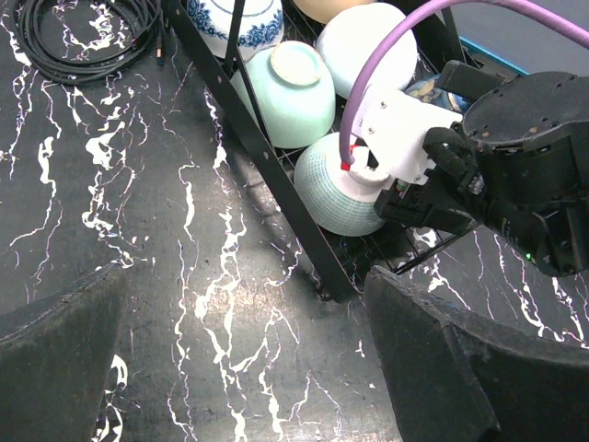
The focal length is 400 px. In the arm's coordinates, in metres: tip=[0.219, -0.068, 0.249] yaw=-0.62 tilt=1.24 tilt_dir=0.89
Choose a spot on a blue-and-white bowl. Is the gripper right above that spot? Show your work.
Blue-and-white bowl: pixel (257, 36)
Where the gripper would land: (203, 333)
Offset right in the image ~ 0.040 m
Offset up in the image ~ 0.307 m
Image right, in the arm's axes = (cos(yaw), sin(yaw)) = (cos(-0.62), sin(-0.62)) = (0.814, -0.581)
Image up, in the arm's axes = (-sin(yaw), cos(yaw)) = (0.581, 0.814)
Move = offset right * image right + offset up * image up = 0.040 * (0.814, -0.581) + 0.307 * (0.581, 0.814) = (0.211, 0.227) m
Target = tip + move = (0.219, -0.068) + (0.211, 0.227) = (0.430, 0.159) m
Distance to move = sqrt(0.211**2 + 0.227**2) = 0.310 m
Lined up (within 0.02 m)? 0.310 >= 0.02, so no
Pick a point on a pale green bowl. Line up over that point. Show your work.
Pale green bowl: pixel (289, 75)
Where the gripper would land: (203, 333)
Offset right in the image ~ 0.067 m
Offset up in the image ~ 0.236 m
Image right, in the arm's axes = (cos(yaw), sin(yaw)) = (cos(-0.62), sin(-0.62)) = (0.814, -0.581)
Image up, in the arm's axes = (-sin(yaw), cos(yaw)) = (0.581, 0.814)
Move = offset right * image right + offset up * image up = 0.067 * (0.814, -0.581) + 0.236 * (0.581, 0.814) = (0.192, 0.153) m
Target = tip + move = (0.219, -0.068) + (0.192, 0.153) = (0.411, 0.085) m
Distance to move = sqrt(0.192**2 + 0.153**2) = 0.246 m
Lined up before the move (within 0.02 m)? 0.246 >= 0.02, so no
